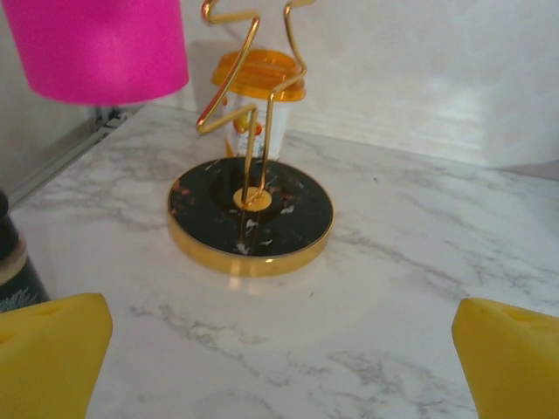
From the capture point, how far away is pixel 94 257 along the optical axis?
10.59 inches

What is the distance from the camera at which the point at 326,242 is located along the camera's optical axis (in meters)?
0.31

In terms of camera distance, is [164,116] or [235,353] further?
[164,116]

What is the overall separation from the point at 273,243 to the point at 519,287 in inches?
8.82

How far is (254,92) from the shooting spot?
0.33 m

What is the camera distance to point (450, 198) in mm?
403

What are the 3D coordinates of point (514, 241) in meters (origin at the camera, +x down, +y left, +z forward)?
(0.035, -0.246, 0.354)

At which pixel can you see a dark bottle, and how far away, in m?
(13, 262), 0.168 m

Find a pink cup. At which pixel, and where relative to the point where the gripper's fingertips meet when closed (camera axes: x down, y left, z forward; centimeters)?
[96, 48], offset (-10.0, 8.1, 5.3)

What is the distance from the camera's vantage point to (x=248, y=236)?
0.28m

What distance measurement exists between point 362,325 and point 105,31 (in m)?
0.24

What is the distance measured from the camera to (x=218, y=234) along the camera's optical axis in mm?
277

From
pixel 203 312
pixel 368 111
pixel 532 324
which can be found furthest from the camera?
pixel 368 111

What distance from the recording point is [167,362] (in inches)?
8.34

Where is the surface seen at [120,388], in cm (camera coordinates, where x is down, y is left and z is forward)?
(10.5, 9.2, 19.7)

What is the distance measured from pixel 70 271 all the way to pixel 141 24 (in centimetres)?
19.1

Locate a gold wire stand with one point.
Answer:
[251,214]

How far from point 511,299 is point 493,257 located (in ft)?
0.17

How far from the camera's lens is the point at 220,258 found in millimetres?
265

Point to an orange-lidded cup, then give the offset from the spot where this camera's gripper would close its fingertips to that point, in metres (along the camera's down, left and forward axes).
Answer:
(259,78), offset (-0.155, 0.019, 0.236)

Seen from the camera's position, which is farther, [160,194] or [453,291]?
[160,194]
